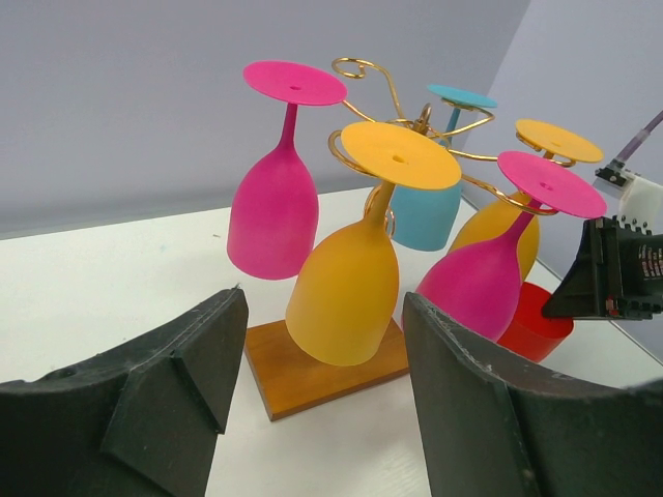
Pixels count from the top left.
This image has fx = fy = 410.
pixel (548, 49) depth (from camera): 78.4cm
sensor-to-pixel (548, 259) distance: 86.2cm
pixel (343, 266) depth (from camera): 27.8cm
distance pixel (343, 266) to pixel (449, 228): 23.1cm
